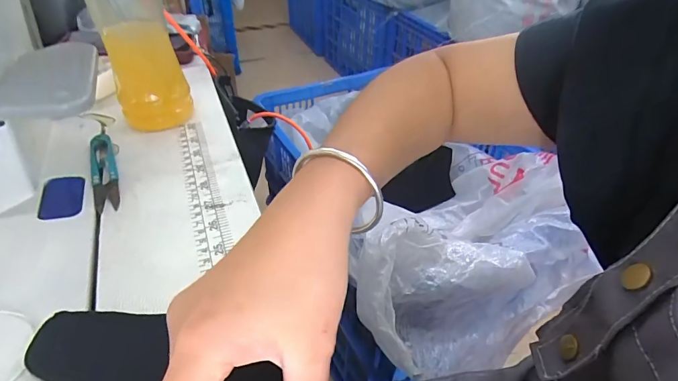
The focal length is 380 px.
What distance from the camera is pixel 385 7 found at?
186.8cm

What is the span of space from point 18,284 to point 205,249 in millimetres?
111

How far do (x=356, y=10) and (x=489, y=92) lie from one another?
2.188 meters

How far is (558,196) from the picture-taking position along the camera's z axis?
0.531 m

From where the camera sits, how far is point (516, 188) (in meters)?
0.643

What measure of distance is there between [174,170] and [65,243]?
0.102 metres

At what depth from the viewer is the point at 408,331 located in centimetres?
50.6

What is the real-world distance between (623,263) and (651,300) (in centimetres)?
2.5

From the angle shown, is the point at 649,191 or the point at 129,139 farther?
the point at 129,139

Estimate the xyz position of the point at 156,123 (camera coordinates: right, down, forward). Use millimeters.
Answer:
(-186, -69, 386)

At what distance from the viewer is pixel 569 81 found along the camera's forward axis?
21.6 cm

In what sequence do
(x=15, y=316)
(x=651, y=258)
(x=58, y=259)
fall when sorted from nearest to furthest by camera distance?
(x=651, y=258), (x=15, y=316), (x=58, y=259)

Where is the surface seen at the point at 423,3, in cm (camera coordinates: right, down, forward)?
(38.8, -86.4, 174.3)

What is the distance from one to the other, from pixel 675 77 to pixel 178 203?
32.7cm

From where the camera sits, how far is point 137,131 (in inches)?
15.23

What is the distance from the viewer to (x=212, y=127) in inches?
15.66

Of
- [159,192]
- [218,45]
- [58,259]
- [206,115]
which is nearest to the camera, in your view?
[58,259]

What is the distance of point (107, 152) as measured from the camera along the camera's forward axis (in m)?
0.350

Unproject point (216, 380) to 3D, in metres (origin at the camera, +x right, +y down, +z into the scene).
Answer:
(-0.046, 0.071, 0.141)

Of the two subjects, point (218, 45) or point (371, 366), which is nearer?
point (371, 366)

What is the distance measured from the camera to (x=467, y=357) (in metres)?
0.500

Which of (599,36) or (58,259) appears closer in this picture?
(599,36)

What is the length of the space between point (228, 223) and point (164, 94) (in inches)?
6.73
